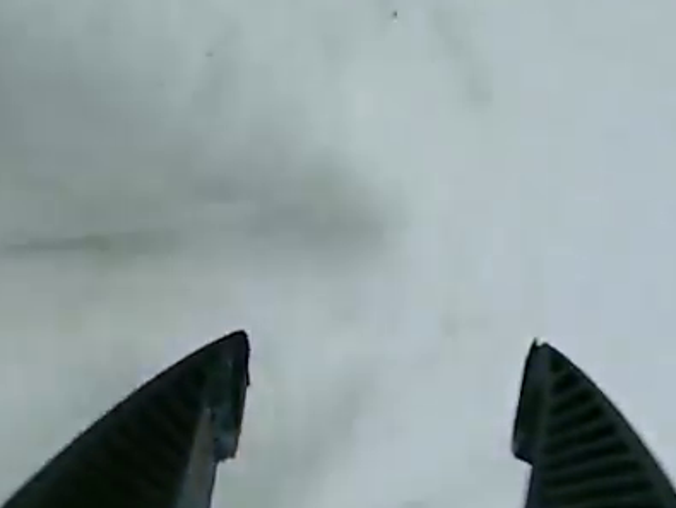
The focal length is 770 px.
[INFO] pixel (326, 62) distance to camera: 5.9 inches
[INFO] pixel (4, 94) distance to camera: 5.6 inches
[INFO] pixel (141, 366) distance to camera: 6.2 inches
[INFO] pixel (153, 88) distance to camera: 5.7 inches
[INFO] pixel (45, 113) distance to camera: 5.6 inches
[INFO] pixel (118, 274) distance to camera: 6.0 inches
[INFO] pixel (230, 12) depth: 5.7 inches
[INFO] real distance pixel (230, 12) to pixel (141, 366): 2.8 inches
